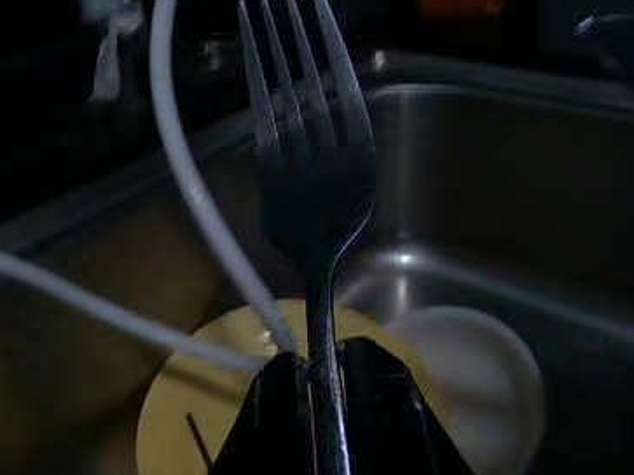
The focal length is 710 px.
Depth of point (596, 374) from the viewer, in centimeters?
It's about 54.9 cm away.
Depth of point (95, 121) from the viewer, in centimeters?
It's about 46.9 cm away.
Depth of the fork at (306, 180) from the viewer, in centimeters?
It's about 12.4 cm away.
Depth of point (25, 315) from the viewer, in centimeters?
It's about 38.5 cm away.
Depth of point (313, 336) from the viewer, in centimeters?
It's about 10.5 cm away.
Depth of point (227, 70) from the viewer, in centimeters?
It's about 54.1 cm away.
